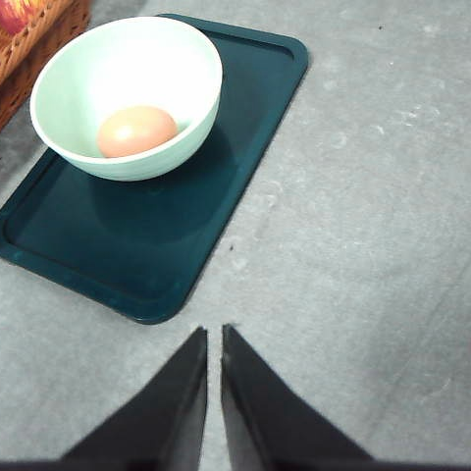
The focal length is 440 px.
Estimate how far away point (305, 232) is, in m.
0.304
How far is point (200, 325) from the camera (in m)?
0.284
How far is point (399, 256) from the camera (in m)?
0.287
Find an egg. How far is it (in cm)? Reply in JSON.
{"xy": [133, 130], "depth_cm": 31.6}
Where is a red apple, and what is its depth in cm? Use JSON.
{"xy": [14, 17], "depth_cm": 37.6}
